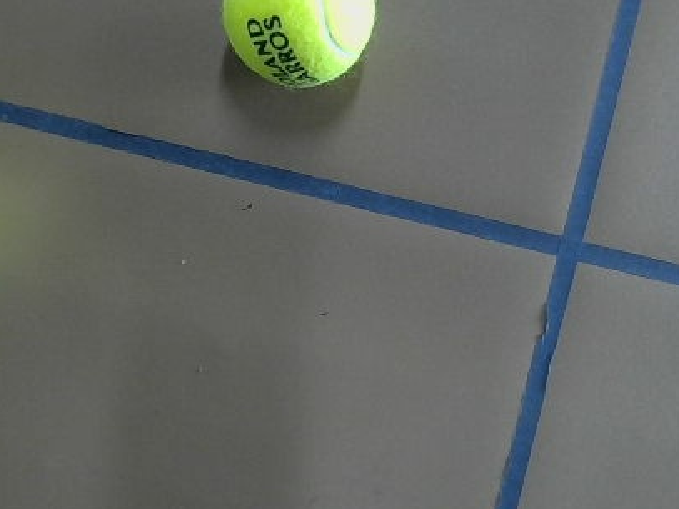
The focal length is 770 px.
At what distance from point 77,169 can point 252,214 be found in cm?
9.1

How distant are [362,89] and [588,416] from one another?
195mm

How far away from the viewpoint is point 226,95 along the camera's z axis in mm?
383

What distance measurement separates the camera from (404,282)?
1.249 ft

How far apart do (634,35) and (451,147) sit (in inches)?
4.16

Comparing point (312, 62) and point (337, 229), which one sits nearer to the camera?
point (312, 62)

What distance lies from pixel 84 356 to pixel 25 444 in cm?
5.3

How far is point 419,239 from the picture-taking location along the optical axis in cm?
38.0

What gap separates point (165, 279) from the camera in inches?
15.13

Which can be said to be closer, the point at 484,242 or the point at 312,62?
the point at 312,62

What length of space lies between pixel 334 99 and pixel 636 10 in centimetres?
15.5

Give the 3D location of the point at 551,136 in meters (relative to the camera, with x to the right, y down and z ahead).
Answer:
(0.104, -0.058, 0.378)

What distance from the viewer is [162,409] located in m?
0.39

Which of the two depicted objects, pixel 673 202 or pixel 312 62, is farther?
pixel 673 202

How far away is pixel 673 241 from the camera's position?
377mm

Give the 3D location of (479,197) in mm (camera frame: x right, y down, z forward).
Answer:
(69, -28, 379)

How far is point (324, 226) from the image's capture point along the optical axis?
382mm

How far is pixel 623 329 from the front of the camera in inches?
14.88

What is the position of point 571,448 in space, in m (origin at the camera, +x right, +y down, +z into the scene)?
(0.113, 0.095, 0.379)

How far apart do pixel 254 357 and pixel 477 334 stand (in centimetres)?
11.1

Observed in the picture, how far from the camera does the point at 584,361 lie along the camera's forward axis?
379 mm
